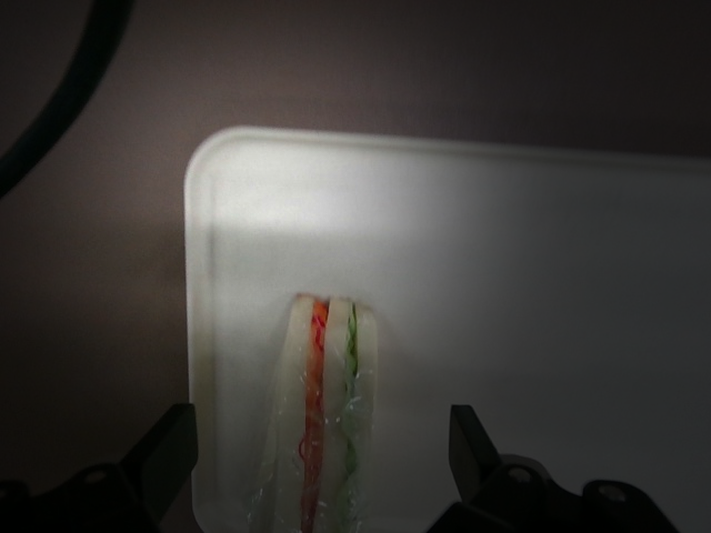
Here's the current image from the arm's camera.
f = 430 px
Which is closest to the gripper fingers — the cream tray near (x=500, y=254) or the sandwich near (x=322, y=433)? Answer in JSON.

{"answer": "sandwich"}

